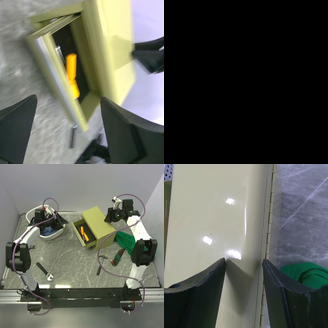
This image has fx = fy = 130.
How far to go forward till I'm level with the orange-handled screwdriver at (72, 78)? (Unit: centimeters)
11
Would moving the gripper 10cm in its pointing direction leave it still before the open drawer at (56, 80)? True or false?
false
Is the open drawer at (56, 80) on the gripper's line, within 3cm? True or false?
false
